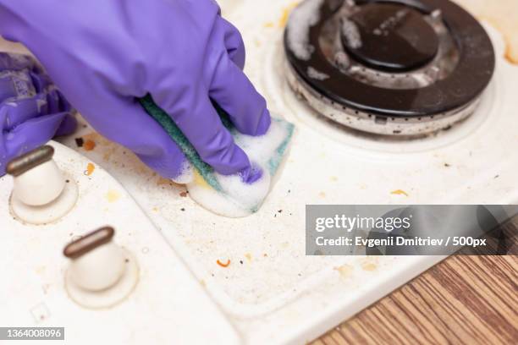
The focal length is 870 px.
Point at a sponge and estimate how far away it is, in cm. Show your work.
Location: (218, 183)
Edges: (139, 100), (272, 176)
Span in pixels = √((272 - 139)² + (176 - 100)²) = 153 px
Physical span ≈ 8.3 cm
Distance from the camera = focal length · physical span / span in pixels = 870 · 8.3 / 153 = 47.2 cm
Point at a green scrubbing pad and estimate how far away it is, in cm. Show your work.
Location: (193, 152)
Edges: (140, 103), (281, 159)
Span in pixels = √((281 - 140)² + (159 - 103)²) = 152 px
Physical span ≈ 7.8 cm
Distance from the camera = focal length · physical span / span in pixels = 870 · 7.8 / 152 = 44.6 cm
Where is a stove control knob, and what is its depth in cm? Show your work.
Location: (99, 270)
Edges: (92, 232), (106, 307)
Span in pixels = √((106 - 92)² + (307 - 232)²) = 76 px
Physical span ≈ 3.5 cm
Distance from the camera = focal length · physical span / span in pixels = 870 · 3.5 / 76 = 40.1 cm
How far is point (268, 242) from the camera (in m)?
0.465
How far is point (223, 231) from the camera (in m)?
0.468
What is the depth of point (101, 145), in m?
0.500
